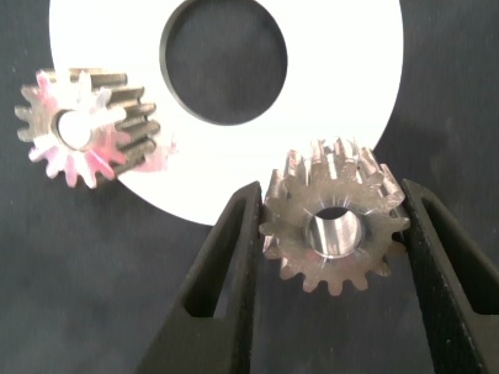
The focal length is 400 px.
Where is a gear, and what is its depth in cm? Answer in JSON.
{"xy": [91, 131], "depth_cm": 13.8}
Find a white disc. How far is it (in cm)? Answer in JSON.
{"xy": [340, 25], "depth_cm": 14.7}
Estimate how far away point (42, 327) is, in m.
0.21
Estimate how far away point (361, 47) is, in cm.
14.9
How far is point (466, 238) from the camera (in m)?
0.09
